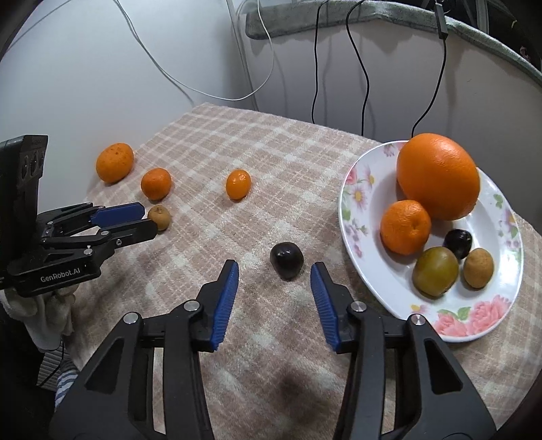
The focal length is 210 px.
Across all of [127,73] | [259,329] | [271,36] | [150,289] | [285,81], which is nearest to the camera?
[259,329]

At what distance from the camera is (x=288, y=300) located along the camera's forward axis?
13.3 centimetres

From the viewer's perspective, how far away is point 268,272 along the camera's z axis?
0.485 ft

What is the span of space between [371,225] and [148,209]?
0.233m

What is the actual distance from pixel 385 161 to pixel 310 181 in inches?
2.92

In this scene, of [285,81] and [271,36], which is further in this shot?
[285,81]

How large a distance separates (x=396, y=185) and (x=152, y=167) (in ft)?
1.038

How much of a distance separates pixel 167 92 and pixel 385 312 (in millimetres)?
491

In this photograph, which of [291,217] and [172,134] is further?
[172,134]

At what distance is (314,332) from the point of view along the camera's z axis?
0.115 metres

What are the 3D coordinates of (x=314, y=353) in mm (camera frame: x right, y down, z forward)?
(26, 87, 107)

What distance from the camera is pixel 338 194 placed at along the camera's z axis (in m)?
0.180

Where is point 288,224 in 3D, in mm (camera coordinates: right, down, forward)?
(13, 9, 171)

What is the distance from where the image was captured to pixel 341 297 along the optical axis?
3.27 inches

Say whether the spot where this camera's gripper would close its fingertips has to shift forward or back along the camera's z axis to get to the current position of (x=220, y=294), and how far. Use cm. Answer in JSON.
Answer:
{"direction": "back", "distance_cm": 4.3}

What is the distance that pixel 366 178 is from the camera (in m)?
0.152

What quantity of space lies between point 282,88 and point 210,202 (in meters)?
0.397

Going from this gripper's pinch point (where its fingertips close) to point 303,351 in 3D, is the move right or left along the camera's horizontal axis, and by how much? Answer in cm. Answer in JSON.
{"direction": "right", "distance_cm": 1.8}

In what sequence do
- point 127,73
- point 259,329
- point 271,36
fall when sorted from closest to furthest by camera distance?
point 259,329
point 127,73
point 271,36

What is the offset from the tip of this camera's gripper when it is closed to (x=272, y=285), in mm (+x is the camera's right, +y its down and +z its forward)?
(-1, 14, 12)

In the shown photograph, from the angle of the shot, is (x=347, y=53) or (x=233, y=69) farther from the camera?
(x=233, y=69)

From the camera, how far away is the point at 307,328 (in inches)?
4.64

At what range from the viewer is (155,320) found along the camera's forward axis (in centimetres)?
6.8

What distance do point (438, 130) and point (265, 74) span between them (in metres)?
0.418

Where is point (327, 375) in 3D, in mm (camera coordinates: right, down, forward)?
(33, 99, 95)

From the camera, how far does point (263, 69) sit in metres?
0.432

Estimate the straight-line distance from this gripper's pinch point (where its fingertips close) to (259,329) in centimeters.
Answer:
4.2
